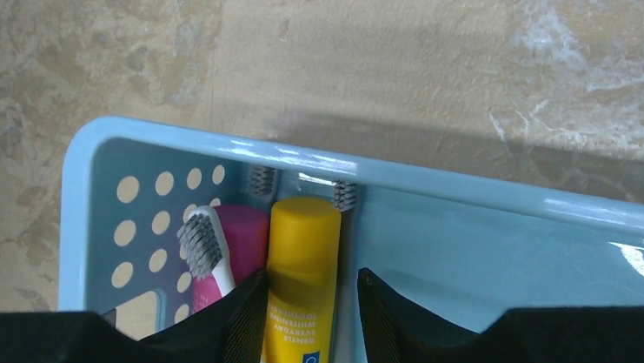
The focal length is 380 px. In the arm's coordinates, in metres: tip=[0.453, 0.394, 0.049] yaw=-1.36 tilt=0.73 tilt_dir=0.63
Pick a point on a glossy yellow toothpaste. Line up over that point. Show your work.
Glossy yellow toothpaste: at (304, 226)
Where the gripper would land: (312, 271)
Offset right in the image: about -0.001 m
Offset up in the image: about 0.019 m
Image right, in the arm's axes = (cos(yaw), sin(yaw)) = (cos(-1.36), sin(-1.36)) = (0.209, -0.978)
Image up, in the arm's axes = (-sin(yaw), cos(yaw)) = (0.978, 0.209)
Move = offset right * image right + offset up * image up = -0.001 * (0.209, -0.978) + 0.019 * (0.978, 0.209) = (0.018, 0.005) m
Goal = tip + move = (0.453, 0.394) + (0.018, 0.005) = (0.471, 0.399) m
Length of the move = sqrt(0.018^2 + 0.005^2) = 0.019 m
Lined up already (within 0.02 m)? 0.019 < 0.02, so yes
